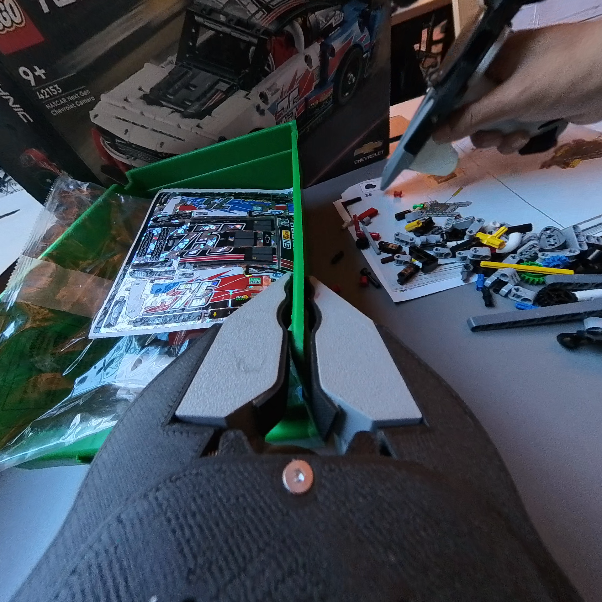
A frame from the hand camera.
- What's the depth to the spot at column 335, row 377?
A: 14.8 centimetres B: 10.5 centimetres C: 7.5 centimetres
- C
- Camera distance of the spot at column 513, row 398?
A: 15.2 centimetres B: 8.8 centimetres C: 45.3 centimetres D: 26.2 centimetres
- A
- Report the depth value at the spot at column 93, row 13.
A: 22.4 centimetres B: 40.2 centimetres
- A
